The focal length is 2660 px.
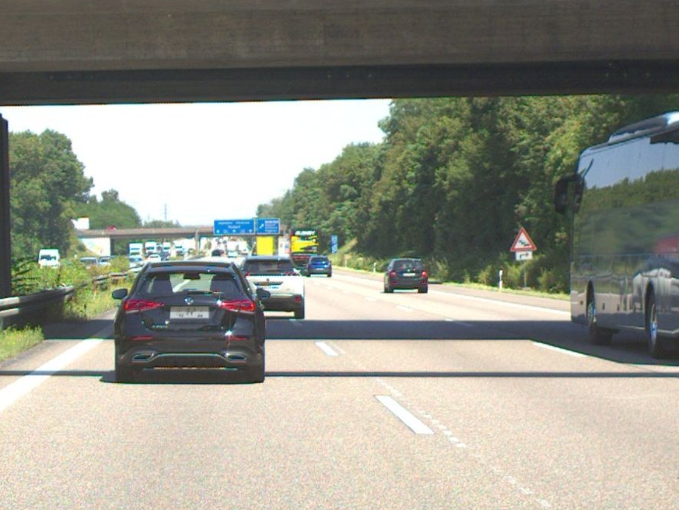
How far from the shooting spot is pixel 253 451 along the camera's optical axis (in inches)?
803

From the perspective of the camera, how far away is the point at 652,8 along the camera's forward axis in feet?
160

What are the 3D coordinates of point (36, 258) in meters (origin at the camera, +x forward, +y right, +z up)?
(60.43, -6.90, -0.08)

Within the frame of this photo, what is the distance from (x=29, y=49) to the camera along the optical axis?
48.3m

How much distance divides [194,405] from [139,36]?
22.6 metres

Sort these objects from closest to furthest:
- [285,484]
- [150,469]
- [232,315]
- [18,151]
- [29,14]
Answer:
[285,484] < [150,469] < [232,315] < [29,14] < [18,151]

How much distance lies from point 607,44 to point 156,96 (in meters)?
11.9

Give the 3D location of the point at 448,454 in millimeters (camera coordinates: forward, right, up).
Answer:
(20100, 818, -1490)

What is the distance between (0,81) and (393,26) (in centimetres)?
870

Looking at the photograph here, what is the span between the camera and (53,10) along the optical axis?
4804 cm

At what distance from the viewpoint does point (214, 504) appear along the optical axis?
16.1 meters

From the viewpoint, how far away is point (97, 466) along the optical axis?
18.8 meters

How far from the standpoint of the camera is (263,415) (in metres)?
25.0

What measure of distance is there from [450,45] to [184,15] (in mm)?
4866

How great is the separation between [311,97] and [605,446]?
36.8m

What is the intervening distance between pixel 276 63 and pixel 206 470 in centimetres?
3172

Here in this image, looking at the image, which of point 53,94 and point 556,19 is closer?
point 556,19

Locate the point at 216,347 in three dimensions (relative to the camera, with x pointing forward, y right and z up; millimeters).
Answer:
(29020, -1337, -1005)

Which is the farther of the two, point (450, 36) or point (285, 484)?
point (450, 36)

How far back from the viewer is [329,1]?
47.9 meters

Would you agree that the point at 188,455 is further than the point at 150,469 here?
Yes

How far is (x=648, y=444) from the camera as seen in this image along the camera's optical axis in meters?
21.3

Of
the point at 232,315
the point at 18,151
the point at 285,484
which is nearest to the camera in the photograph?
the point at 285,484
